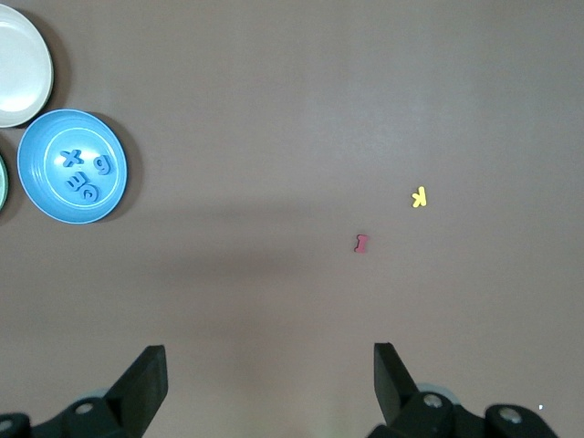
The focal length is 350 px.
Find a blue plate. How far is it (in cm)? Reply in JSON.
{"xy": [44, 144], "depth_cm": 62.2}
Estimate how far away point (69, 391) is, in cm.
71.0
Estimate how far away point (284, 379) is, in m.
0.675
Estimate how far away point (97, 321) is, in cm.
68.1
